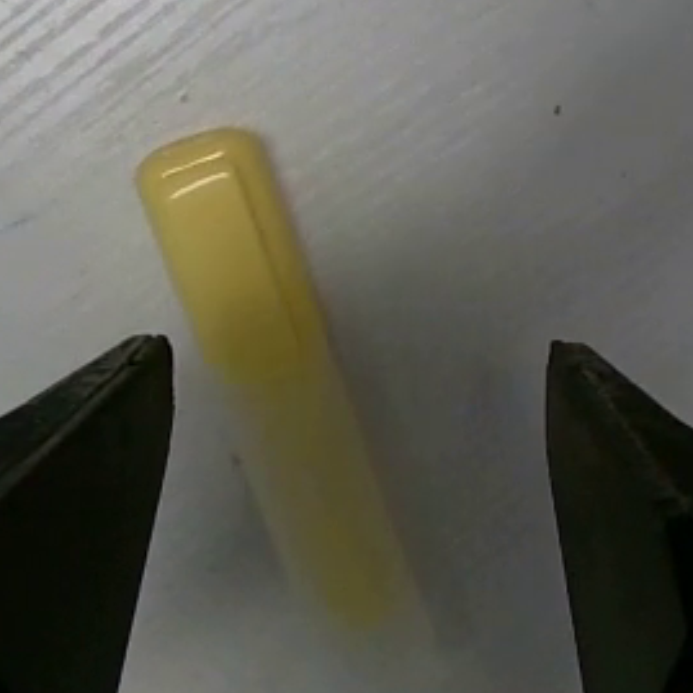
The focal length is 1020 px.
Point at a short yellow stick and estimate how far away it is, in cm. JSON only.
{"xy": [269, 369], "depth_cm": 18.6}
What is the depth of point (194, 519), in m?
0.203
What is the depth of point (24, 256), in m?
0.192
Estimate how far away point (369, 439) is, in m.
0.203
